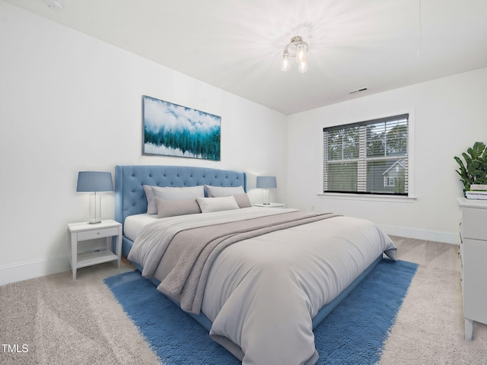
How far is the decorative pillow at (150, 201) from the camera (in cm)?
289.5
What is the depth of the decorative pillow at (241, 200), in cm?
360.4
